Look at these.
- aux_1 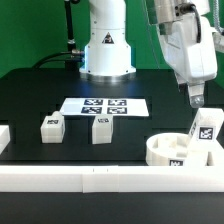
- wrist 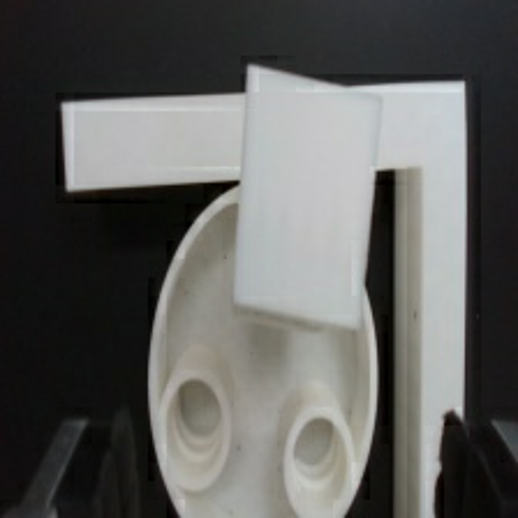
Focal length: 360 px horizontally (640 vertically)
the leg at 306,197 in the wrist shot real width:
3.4 centimeters
